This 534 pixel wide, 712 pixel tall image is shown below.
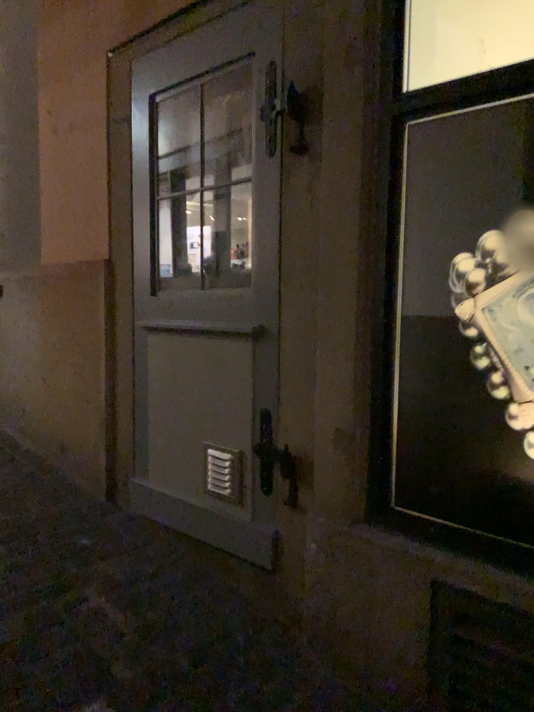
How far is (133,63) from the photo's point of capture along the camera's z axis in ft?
8.05

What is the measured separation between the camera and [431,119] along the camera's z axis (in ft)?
5.31

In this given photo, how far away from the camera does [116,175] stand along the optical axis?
2600mm

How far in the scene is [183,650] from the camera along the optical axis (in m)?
1.78

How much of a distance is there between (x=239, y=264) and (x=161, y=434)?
0.78 m

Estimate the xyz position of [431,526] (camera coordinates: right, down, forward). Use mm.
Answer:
(451, 485, 1618)

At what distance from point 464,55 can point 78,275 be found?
1.91 meters

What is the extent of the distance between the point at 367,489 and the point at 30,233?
2.59 metres

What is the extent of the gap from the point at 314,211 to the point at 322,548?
3.36 ft

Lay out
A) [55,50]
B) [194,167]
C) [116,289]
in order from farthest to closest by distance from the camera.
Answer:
[55,50]
[116,289]
[194,167]

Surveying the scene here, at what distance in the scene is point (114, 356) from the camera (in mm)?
2656

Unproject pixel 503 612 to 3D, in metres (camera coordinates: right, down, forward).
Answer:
(0.56, 0.62, 1.40)

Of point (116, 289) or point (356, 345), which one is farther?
point (116, 289)

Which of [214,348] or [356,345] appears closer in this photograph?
[356,345]

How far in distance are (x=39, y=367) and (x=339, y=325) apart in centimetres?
204

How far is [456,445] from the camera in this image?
4.22 metres

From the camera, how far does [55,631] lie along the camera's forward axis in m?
1.82

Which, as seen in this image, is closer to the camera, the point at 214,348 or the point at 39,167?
the point at 214,348

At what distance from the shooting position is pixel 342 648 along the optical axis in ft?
5.75

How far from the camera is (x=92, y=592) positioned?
79.4 inches

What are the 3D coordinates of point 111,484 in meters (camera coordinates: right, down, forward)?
(-0.70, 0.62, 2.70)

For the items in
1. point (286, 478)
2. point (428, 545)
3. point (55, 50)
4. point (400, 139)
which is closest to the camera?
point (428, 545)

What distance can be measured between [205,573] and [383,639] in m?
0.77
